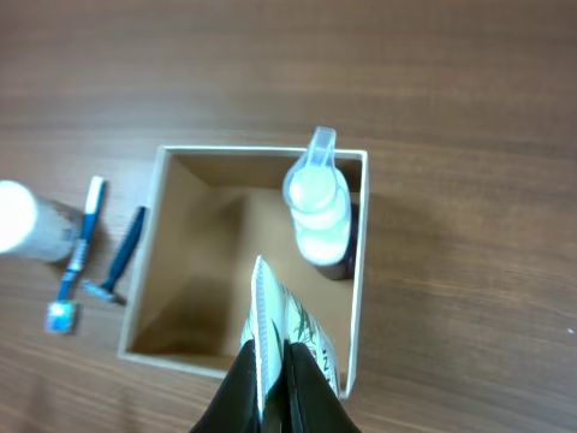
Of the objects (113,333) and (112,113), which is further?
(112,113)

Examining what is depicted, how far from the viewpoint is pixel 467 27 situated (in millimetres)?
433

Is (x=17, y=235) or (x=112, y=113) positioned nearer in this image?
(x=17, y=235)

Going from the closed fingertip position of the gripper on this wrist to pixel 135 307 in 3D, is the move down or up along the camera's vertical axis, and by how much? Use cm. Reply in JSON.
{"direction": "down", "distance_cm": 4.1}

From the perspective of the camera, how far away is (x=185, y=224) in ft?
1.282

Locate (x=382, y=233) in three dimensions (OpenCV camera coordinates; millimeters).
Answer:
(95, 18, 394)

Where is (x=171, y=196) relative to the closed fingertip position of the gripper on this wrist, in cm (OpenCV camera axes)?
(-10.8, -5.3, 26.6)

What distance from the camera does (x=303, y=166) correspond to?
0.248 meters

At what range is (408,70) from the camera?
0.435 m

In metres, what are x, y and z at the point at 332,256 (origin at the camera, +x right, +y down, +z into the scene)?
(0.033, 0.031, 0.299)

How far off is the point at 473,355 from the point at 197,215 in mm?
298

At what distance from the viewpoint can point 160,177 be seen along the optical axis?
1.129 feet

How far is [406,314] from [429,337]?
28 millimetres

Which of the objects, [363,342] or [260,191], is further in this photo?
[260,191]

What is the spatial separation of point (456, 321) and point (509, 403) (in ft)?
0.253

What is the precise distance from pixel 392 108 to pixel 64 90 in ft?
1.448

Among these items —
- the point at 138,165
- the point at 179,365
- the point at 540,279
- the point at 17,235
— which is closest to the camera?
the point at 179,365

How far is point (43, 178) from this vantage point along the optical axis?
19.75 inches

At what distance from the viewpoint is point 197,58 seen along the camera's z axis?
0.499 metres

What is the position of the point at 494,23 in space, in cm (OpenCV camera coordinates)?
(22.7, -21.3, 42.8)

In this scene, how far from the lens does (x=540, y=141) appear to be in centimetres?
38.6

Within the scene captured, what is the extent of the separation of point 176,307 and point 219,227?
0.097 m

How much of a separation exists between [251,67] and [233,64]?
25 mm

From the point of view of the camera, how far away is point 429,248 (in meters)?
0.381

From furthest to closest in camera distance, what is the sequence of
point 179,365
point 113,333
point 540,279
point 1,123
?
point 1,123
point 113,333
point 540,279
point 179,365

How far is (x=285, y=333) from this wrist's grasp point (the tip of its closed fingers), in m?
0.007

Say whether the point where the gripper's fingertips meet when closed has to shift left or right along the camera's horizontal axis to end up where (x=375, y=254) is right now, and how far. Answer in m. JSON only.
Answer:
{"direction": "right", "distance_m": 0.088}
